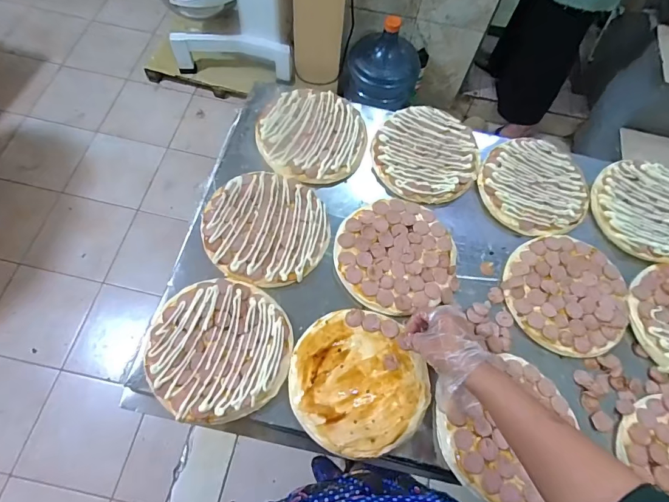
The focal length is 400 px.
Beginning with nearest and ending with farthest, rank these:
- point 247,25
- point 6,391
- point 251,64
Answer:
point 6,391 < point 247,25 < point 251,64

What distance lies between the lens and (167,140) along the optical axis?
1784 millimetres

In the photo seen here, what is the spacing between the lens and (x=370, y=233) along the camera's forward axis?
2.173 feet

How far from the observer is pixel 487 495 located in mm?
514

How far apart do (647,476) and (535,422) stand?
0.287m

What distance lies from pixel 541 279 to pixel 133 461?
1.277 meters

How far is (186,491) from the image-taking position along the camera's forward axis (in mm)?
1207

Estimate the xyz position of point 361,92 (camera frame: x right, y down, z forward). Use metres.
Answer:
(0.107, -0.634, 1.593)

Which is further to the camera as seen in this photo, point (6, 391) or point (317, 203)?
point (6, 391)

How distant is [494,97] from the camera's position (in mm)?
1799

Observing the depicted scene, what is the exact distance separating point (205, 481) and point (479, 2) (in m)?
1.835

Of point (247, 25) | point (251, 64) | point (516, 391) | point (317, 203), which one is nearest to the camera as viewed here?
point (516, 391)

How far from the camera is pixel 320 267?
663 mm

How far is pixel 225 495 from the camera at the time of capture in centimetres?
121.2

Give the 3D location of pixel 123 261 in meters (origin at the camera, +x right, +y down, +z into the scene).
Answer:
(-0.804, 0.041, 1.518)

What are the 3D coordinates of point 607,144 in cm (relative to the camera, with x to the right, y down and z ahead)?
(110.3, -42.8, 161.4)

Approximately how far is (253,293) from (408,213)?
296mm

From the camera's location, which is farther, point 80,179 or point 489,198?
point 80,179

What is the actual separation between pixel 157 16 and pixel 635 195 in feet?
8.017

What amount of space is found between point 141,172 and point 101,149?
0.679 ft

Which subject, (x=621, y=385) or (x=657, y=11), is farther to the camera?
(x=657, y=11)

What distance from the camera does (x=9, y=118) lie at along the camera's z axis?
181.0cm

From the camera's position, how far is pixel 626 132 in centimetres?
162.7
